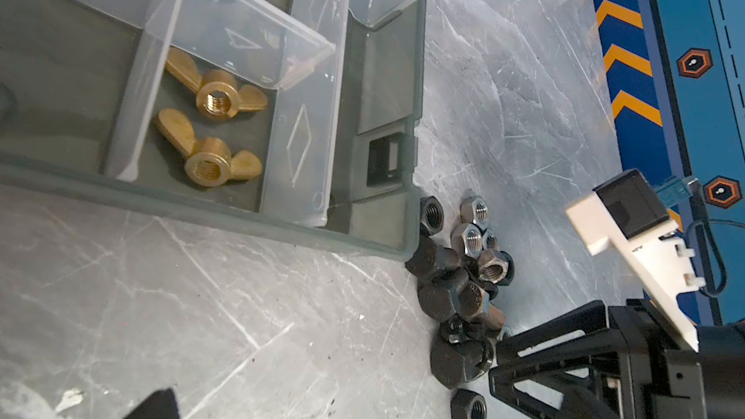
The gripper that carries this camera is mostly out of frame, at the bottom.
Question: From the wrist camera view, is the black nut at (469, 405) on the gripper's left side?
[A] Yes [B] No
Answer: [B] No

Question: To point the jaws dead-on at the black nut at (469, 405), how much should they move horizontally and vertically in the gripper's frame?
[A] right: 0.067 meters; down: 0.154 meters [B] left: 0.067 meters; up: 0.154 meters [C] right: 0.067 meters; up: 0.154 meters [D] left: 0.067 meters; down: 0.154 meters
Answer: [A] right: 0.067 meters; down: 0.154 meters

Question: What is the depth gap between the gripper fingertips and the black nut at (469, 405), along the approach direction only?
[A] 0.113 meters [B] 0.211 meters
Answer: [A] 0.113 meters

